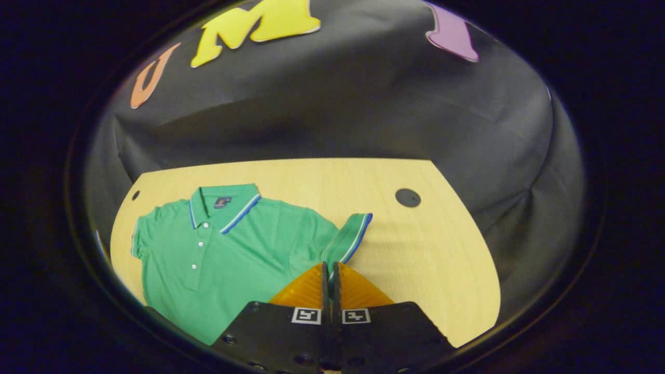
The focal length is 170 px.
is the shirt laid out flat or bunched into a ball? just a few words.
laid out mostly flat
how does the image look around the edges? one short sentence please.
the corners are black and the view is curved like a fisheye lens.
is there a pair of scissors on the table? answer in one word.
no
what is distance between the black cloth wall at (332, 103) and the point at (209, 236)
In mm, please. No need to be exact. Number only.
372
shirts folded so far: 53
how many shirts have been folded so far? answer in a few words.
53 shirts
